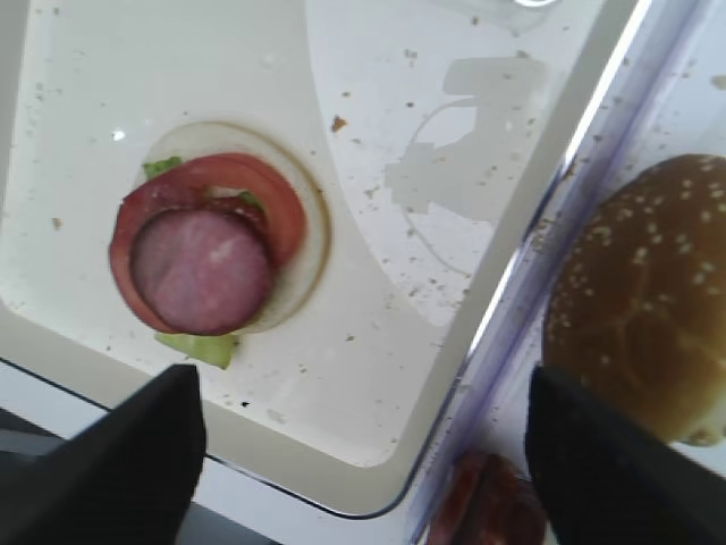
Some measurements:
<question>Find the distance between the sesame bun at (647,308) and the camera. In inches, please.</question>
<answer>It's about 5.6 in away.</answer>
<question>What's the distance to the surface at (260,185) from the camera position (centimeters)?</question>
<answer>Approximately 22.5 cm.</answer>
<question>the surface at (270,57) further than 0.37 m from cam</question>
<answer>No.</answer>
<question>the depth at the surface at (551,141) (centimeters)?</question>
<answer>Close to 21.7 cm.</answer>
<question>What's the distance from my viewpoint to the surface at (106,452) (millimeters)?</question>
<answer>Estimated at 82 mm.</answer>
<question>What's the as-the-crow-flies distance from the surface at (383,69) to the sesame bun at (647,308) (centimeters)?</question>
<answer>Roughly 13.6 cm in a straight line.</answer>
